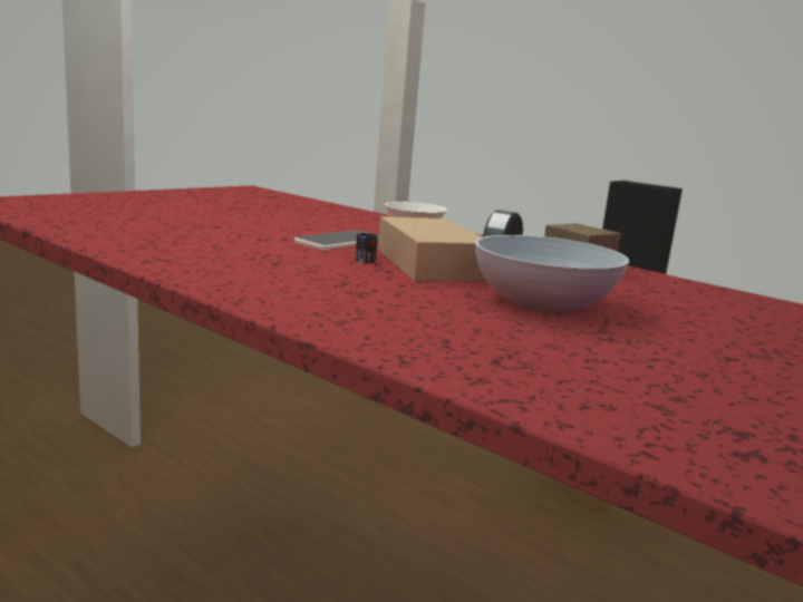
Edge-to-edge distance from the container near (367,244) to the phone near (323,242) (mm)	63
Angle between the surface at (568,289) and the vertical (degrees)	26
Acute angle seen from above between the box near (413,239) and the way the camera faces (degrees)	18
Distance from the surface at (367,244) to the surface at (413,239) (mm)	89
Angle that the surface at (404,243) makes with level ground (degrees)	90
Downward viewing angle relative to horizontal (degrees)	16
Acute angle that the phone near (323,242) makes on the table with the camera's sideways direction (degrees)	49
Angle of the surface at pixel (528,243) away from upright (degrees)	11
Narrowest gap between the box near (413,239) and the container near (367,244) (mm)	23
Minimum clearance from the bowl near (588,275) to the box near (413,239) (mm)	16
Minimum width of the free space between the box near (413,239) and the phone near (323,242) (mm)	34
